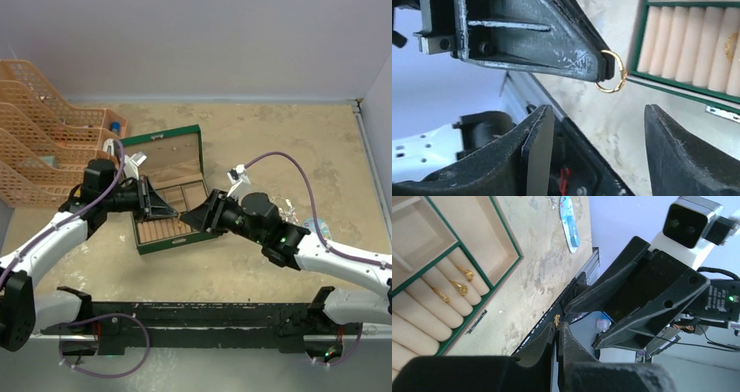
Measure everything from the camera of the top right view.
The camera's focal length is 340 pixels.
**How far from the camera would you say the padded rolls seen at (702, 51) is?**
26.0 cm

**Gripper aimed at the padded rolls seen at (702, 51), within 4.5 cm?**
no

